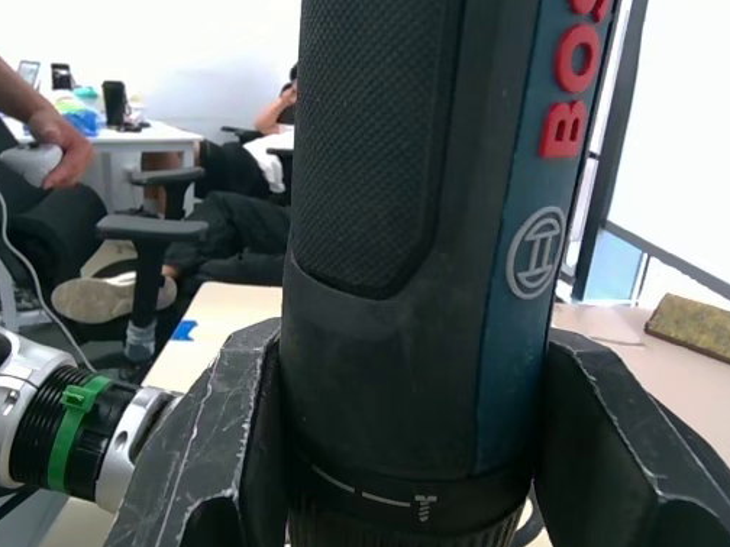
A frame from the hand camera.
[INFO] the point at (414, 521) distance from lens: 74 millimeters.
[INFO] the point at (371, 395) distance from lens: 68 millimeters.
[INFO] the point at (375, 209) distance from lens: 62 millimeters.
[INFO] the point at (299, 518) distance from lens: 85 millimeters.
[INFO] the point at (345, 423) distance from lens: 71 millimeters.
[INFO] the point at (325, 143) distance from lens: 63 millimeters.
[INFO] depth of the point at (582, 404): 70 millimeters.
